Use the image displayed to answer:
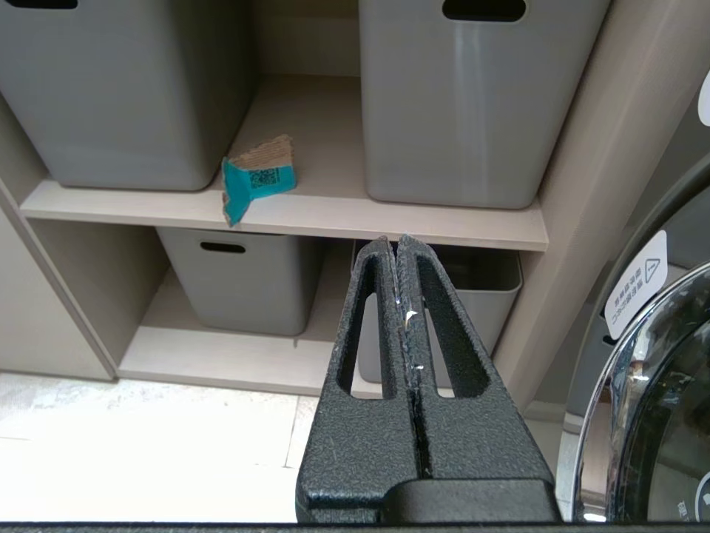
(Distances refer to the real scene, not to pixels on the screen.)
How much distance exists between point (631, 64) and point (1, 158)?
0.734 metres

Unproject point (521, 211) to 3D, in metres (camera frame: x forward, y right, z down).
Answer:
(0.645, 0.224, -0.074)

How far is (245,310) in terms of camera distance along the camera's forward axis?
36.61 inches

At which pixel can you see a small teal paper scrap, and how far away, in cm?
(253, 180), 65.4 cm

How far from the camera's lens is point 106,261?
0.862 m

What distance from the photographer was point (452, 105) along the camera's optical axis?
1.768 ft

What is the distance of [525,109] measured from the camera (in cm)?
53.5

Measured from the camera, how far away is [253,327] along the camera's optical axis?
38.30 inches

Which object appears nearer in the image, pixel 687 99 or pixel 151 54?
pixel 687 99

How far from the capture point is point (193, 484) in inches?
32.70

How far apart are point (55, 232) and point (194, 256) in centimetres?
20.8

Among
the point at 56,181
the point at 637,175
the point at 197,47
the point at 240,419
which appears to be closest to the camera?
the point at 637,175

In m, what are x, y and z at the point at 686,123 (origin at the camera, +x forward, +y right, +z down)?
(0.346, 0.241, -0.104)

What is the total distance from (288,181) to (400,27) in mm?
267

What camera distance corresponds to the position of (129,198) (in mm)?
670

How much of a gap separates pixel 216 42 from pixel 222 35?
0.030 meters

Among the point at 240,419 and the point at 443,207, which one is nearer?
the point at 443,207

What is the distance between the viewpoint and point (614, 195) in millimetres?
488
